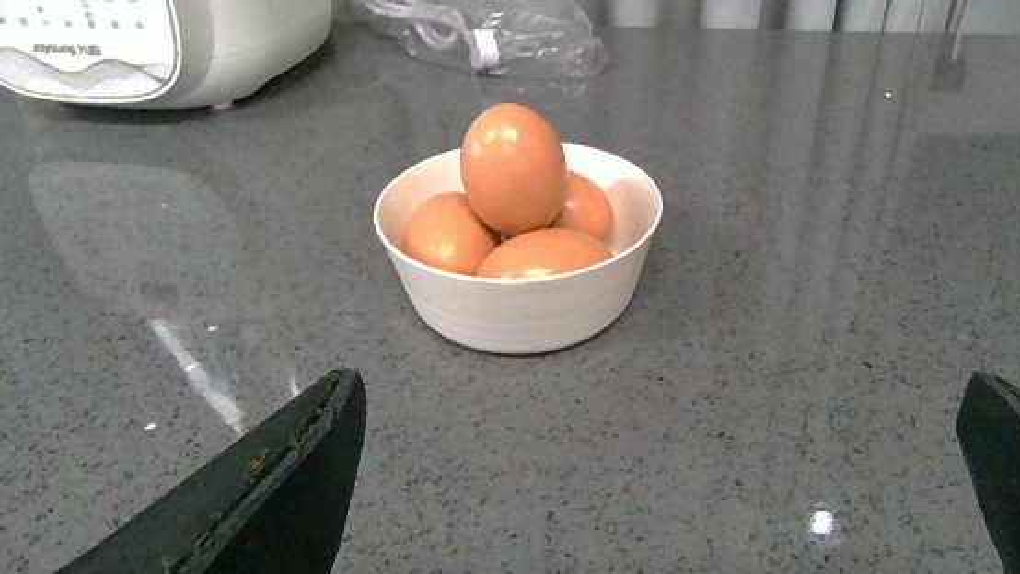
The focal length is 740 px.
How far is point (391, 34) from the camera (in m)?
0.643
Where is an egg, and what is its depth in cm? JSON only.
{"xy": [512, 155], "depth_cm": 28.0}
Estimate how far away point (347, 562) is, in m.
0.215
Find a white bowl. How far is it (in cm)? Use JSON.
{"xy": [512, 317], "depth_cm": 27.1}
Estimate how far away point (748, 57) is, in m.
0.628
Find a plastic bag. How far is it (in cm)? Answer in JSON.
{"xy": [455, 19], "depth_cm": 61.8}
